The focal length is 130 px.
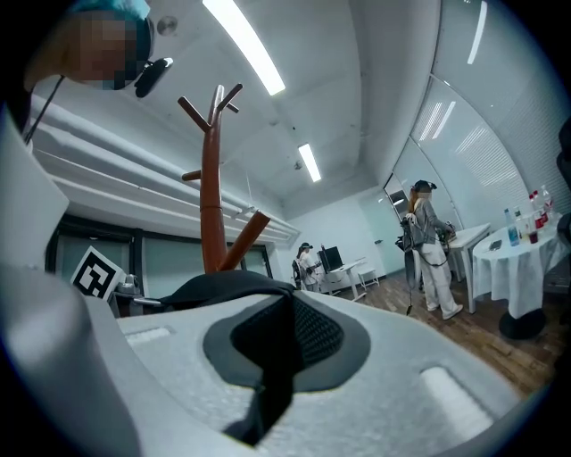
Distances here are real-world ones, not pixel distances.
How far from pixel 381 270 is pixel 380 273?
80mm

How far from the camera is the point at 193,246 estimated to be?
5.858 feet

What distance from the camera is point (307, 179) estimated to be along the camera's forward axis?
423.4 cm

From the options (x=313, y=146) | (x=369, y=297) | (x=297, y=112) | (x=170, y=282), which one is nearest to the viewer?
(x=170, y=282)

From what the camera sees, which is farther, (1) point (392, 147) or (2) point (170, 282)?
(1) point (392, 147)

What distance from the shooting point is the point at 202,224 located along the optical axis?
6.75 inches

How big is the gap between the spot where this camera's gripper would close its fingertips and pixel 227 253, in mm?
76

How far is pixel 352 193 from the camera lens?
404.1 centimetres

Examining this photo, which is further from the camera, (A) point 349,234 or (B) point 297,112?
(A) point 349,234

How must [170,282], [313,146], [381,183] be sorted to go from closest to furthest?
1. [170,282]
2. [313,146]
3. [381,183]

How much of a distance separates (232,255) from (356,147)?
14.397ft

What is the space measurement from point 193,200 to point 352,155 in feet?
13.919

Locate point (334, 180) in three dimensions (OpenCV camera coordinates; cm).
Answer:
(160.7, -155.5, 436.3)

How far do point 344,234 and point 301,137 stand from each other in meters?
2.908

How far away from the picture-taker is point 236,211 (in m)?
1.925

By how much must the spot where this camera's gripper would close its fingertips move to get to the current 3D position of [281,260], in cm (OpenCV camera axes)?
(-15.1, 87.9, 349.3)

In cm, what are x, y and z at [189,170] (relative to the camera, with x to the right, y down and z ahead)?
(-150.6, -86.4, 172.6)

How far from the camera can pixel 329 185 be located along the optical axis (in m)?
4.398

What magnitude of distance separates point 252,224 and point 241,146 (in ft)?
9.478

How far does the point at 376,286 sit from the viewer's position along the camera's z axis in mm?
2965

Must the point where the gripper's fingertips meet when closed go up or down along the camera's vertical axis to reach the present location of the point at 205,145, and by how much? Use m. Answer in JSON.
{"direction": "up", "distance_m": 0.209}

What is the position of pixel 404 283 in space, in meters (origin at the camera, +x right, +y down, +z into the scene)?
(2.662, 1.304, 2.352)

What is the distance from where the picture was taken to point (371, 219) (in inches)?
144.52

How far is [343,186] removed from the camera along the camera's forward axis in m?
4.203

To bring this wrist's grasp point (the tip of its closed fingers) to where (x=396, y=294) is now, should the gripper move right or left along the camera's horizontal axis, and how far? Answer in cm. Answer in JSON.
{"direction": "right", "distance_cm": 216.1}

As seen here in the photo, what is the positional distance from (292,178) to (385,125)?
9.193 ft

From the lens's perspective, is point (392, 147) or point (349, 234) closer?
point (392, 147)
